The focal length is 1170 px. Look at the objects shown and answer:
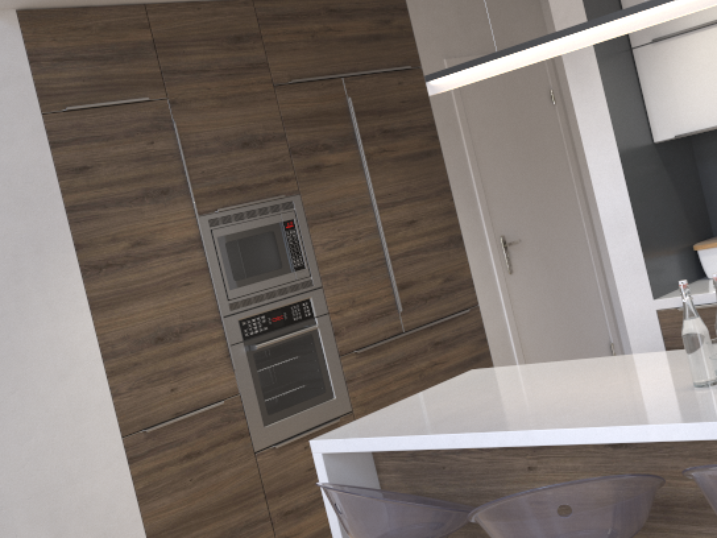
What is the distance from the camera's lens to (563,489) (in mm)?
2604

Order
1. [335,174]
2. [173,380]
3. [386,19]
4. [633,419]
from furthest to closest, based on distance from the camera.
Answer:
1. [386,19]
2. [335,174]
3. [173,380]
4. [633,419]

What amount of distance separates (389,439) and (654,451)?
72cm

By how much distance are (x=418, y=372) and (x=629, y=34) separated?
1.87m

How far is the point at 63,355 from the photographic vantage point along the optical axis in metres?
4.28

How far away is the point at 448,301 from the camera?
584cm

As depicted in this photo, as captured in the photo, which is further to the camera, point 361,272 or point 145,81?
point 361,272

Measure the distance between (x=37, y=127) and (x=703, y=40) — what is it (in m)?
2.58

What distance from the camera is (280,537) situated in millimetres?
4881

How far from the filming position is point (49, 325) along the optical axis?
167 inches

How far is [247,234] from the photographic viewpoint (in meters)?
8.49

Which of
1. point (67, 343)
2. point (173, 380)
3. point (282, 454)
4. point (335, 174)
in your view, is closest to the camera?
point (67, 343)

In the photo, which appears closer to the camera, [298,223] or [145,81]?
[145,81]

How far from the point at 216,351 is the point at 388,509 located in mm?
1911

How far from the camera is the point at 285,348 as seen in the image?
11576mm

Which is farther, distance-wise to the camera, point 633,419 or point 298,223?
point 298,223

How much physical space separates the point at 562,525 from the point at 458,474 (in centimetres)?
75

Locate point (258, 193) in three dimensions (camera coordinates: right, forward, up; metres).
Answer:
(-0.43, 5.05, 0.33)

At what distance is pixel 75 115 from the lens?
444 centimetres

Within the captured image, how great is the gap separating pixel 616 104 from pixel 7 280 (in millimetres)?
2429

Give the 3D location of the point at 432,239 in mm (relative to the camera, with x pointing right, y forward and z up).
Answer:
(371, 5822, 149)

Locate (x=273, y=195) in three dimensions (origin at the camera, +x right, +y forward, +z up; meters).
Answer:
(-0.37, 5.11, 0.32)

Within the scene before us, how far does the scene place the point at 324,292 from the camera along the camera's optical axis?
17.2 feet
